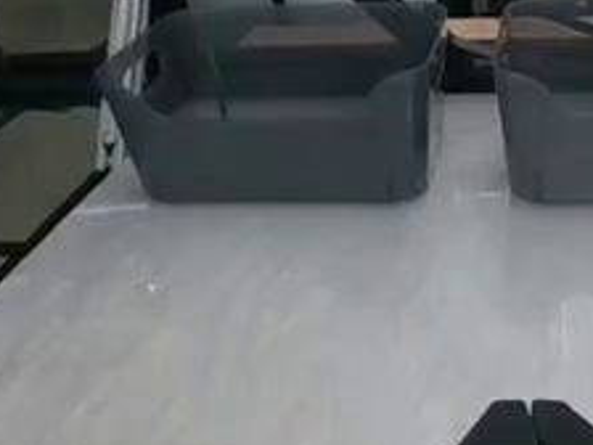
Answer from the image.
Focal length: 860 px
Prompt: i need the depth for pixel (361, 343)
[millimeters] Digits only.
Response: 400

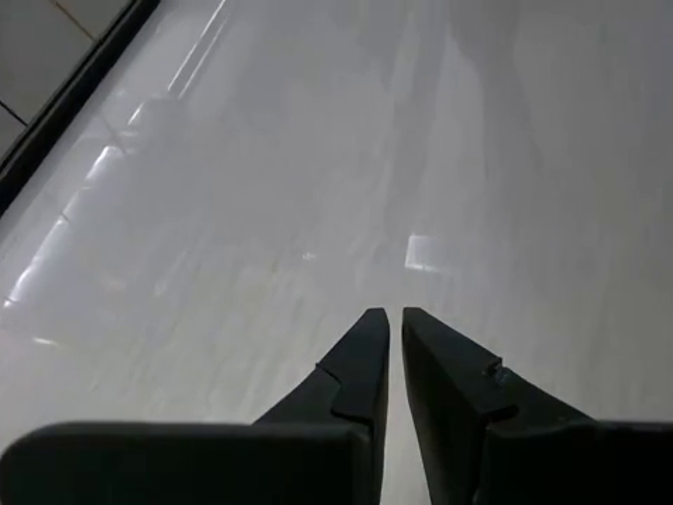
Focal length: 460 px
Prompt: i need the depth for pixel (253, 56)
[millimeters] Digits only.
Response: 440

